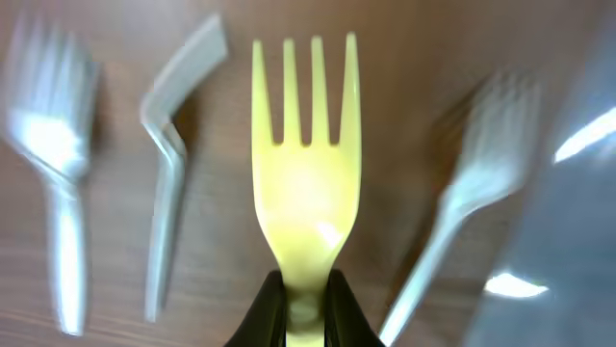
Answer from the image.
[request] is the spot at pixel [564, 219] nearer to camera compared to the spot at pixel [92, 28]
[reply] no
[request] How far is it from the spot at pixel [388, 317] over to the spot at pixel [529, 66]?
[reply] 15.6 centimeters
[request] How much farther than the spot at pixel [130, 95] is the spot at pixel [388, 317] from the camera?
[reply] 5.1 centimeters
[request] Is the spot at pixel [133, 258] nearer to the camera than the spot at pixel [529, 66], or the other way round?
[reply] the spot at pixel [529, 66]
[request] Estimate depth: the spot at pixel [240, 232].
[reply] 17.1 centimeters
